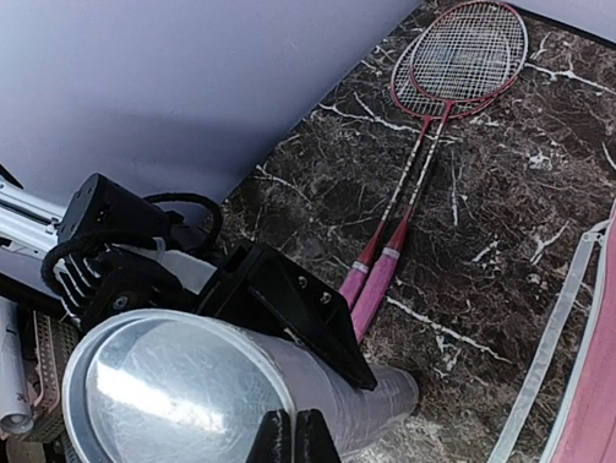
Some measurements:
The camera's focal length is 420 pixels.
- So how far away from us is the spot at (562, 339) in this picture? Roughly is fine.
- That's 39 cm.
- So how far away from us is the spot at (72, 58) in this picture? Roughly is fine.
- That's 52 cm.
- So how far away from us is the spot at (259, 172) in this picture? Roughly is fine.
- That's 75 cm.
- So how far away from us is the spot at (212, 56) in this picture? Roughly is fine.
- That's 64 cm.
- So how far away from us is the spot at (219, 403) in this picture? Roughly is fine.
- That's 10 cm.
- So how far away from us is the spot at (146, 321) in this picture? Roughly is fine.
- That's 11 cm.
